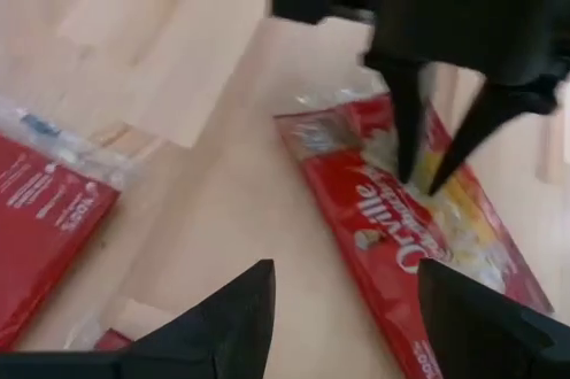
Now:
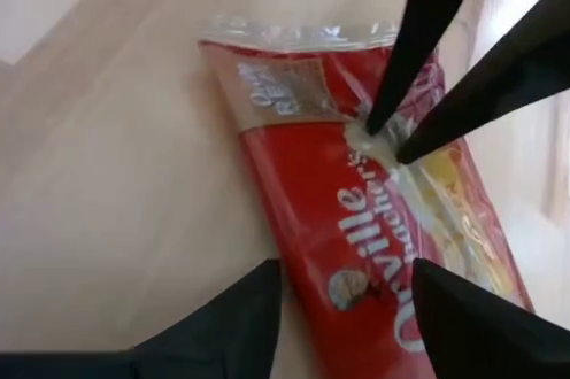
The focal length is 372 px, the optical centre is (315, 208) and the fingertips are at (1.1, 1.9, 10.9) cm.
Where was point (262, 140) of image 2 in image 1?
[311, 164]
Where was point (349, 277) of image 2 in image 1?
[367, 233]
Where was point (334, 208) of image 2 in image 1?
[355, 196]
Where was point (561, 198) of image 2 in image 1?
[557, 164]
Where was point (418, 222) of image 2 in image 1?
[414, 200]
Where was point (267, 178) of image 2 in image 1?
[318, 185]
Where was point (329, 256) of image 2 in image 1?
[352, 223]
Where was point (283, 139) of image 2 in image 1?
[323, 162]
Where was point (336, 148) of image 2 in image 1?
[354, 162]
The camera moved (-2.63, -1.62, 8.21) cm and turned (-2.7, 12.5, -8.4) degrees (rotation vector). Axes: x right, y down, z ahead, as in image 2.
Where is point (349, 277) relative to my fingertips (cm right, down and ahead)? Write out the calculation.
Same point in image 1: (367, 233)
Lens distortion: small
Without the rotation = (367, 233) rotated by (2.7, -12.5, 8.4) degrees = (283, 217)
Parallax in x = 283 - 349 = -66 px
Pixels from centre = 283 - 315 = -32 px
Depth = (focal length * move right - pixels from centre * move ahead) / parallax = (372 * (-2.63) - (-32) * 8.21) / (-66) = (-978.36 - (-262.72)) / (-66) = -715.64 / (-66) = 10.8 cm
Right of the camera = (x - centre x) * depth / focal length = (349 - 315) * 10.8 / 372 = 1.0 cm
Down from the camera = (y - centre y) * depth / focal length = (277 - 208) * 10.8 / 372 = 2.0 cm
Offset = (right, down, depth) - fingertips = (1.0, 2.0, 10.8) - (1.1, 1.9, 10.9) = (-0.1, 0.1, -0.1) cm
Between the fingers? yes
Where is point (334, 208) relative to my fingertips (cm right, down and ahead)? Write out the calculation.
Same point in image 1: (355, 196)
Lens distortion: small
Without the rotation = (355, 196) rotated by (2.7, -12.5, 8.4) degrees = (276, 178)
Parallax in x = 276 - 334 = -58 px
Pixels from centre = 276 - 315 = -39 px
Depth = (focal length * move right - pixels from centre * move ahead) / parallax = (372 * (-2.63) - (-39) * 8.21) / (-58) = (-978.36 - (-320.19)) / (-58) = -658.17 / (-58) = 11.3 cm
Right of the camera = (x - centre x) * depth / focal length = (334 - 315) * 11.3 / 372 = 0.6 cm
Down from the camera = (y - centre y) * depth / focal length = (208 - 208) * 11.3 / 372 = 0.0 cm
Offset = (right, down, depth) - fingertips = (0.6, 0.0, 11.3) - (1.1, 1.9, 10.9) = (-0.5, -1.9, 0.4) cm
Between the fingers? maybe
